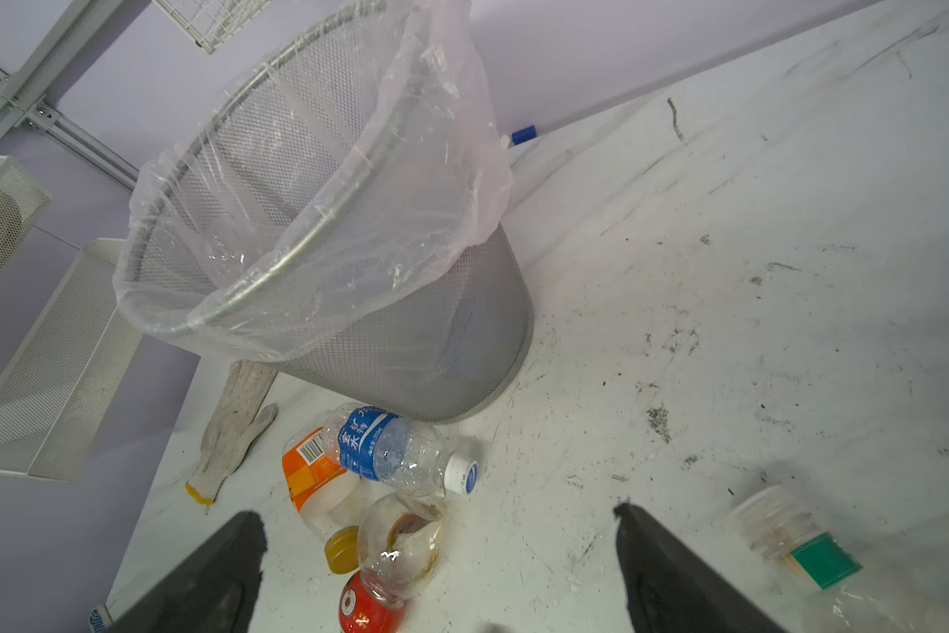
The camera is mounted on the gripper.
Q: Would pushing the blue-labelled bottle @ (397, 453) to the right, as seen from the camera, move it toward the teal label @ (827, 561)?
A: Yes.
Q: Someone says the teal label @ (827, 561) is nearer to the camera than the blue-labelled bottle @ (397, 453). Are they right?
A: Yes.
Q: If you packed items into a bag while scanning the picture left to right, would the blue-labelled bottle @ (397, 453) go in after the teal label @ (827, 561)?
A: No.
